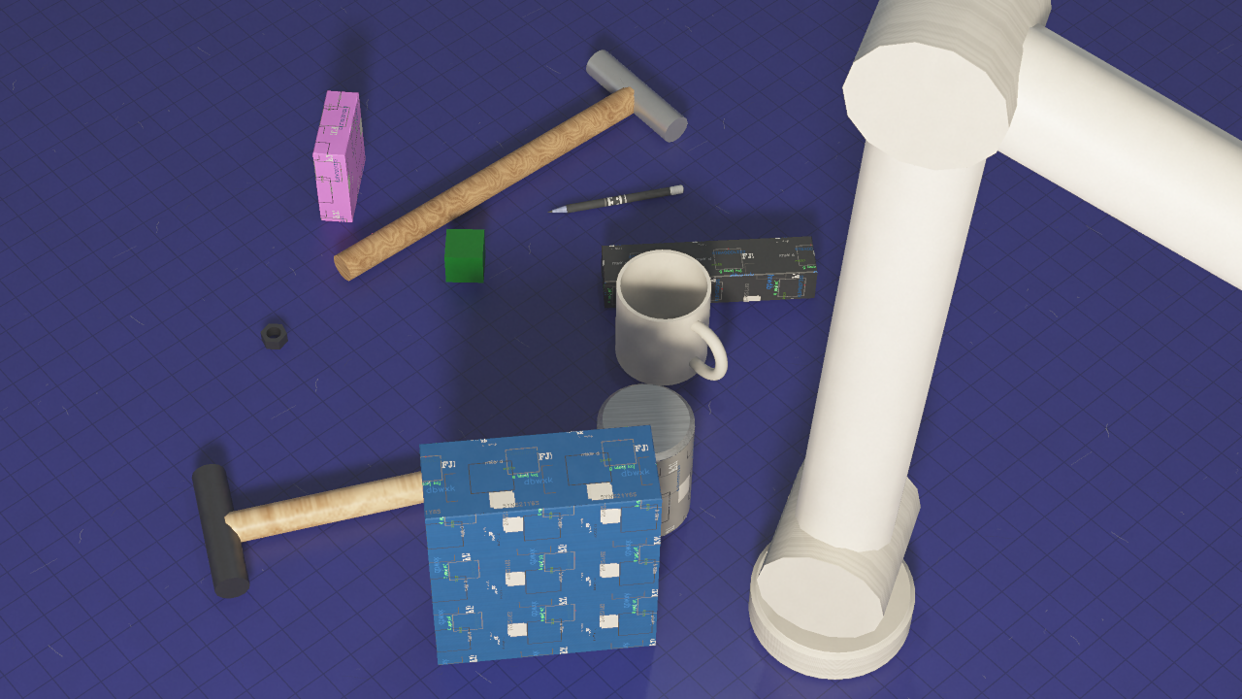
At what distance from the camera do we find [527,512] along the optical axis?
5.385 feet

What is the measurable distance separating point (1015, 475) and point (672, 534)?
281mm

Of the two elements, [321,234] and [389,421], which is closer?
[389,421]

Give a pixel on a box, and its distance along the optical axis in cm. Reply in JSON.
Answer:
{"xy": [542, 543], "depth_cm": 167.3}

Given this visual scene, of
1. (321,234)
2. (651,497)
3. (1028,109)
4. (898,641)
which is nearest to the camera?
(1028,109)

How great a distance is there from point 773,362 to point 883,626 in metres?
0.288

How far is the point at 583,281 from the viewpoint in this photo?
2.023m

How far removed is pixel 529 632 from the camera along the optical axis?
69.36 inches

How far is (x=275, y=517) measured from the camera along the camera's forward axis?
6.027 feet

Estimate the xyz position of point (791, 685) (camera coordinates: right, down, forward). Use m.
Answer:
(0.127, 0.251, 1.776)

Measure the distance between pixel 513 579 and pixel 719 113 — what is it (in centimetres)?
60.7

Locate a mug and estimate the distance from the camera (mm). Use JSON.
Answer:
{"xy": [666, 341], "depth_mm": 1908}

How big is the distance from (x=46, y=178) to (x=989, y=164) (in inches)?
32.76

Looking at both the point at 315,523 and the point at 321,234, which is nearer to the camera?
the point at 315,523

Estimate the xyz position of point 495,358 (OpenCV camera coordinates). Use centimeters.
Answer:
(-10.4, 0.8, 196.9)

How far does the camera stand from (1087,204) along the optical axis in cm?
208.6

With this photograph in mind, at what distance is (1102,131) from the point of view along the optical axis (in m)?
1.319

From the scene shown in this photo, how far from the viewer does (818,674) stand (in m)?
1.772

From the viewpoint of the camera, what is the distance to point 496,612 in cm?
173.5
